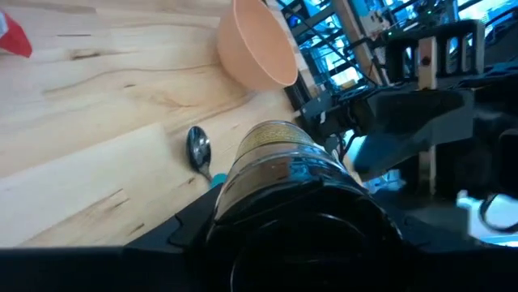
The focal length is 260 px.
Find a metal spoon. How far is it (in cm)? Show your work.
Location: (198, 143)
Edge pixels: (197, 126), (200, 172)
Span in the image = √((200 - 197)² + (172 - 126)²) = 46 px
Actual span ≈ 5.2 cm
Distance = focal length · actual span / span in the image = 260 · 5.2 / 46 = 29.4 cm
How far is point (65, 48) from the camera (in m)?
0.231
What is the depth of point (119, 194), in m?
0.227
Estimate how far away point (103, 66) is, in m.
0.253
